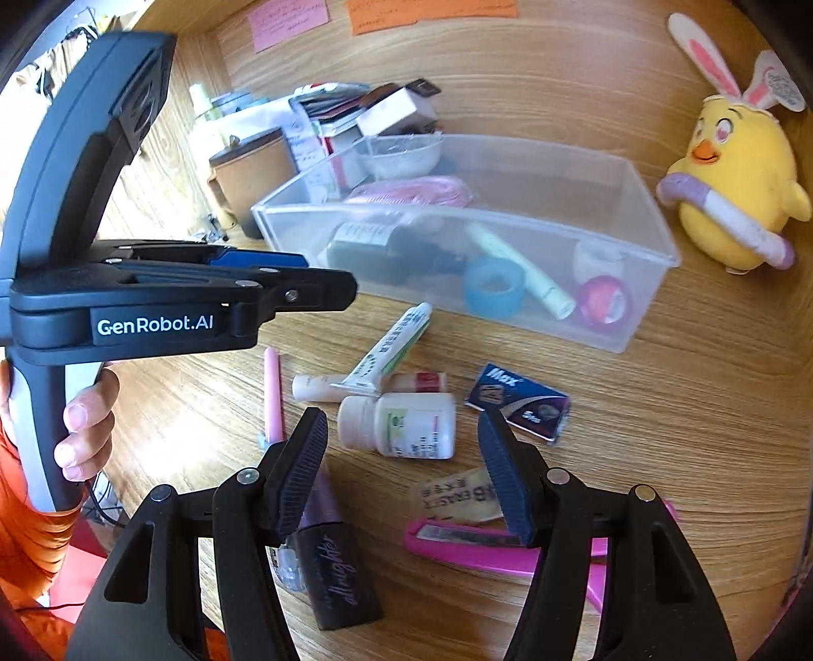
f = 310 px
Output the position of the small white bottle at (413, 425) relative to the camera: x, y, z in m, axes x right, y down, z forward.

(0.005, 0.036, 0.123)

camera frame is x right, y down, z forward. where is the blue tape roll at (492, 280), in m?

(0.050, -0.030, 0.162)

